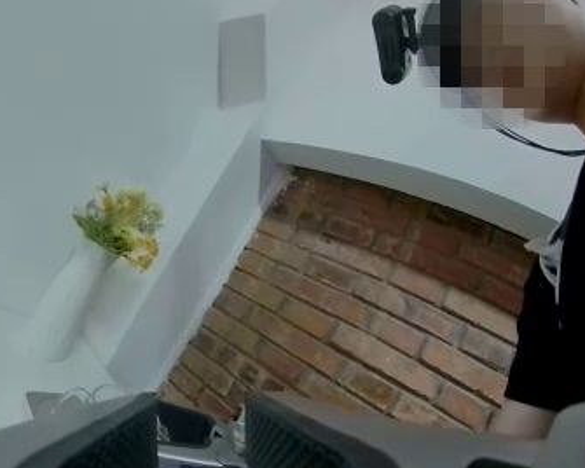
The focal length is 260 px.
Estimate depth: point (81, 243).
Estimated at 34.5 cm.

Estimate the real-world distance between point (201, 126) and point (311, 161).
I get 29.9 cm.

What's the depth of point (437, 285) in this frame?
Estimated at 56.6 cm.

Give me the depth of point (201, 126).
It's 66.1 cm away.

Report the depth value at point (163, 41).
The depth is 49.0 cm.

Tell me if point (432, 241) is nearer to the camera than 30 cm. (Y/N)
N.

